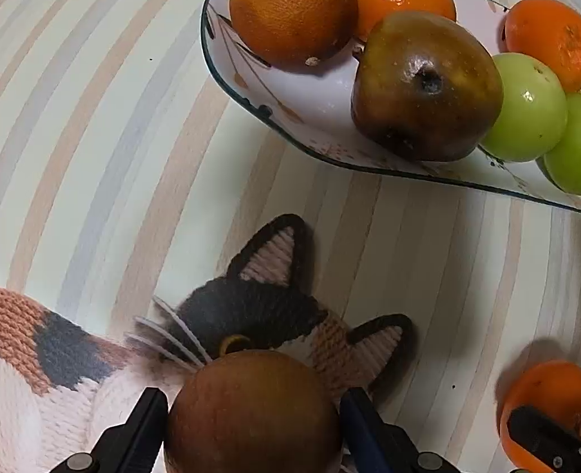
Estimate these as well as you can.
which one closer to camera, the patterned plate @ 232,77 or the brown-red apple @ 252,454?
The brown-red apple.
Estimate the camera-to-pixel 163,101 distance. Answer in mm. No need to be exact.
155 mm.
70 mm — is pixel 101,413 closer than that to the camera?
No.
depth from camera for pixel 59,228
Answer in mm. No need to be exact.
137 mm.
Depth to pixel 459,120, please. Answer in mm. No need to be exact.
104 mm.
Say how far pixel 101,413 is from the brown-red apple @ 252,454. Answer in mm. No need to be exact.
94 mm.
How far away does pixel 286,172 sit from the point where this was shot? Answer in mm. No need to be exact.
156 mm.
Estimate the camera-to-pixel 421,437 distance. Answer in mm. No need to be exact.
142 mm.
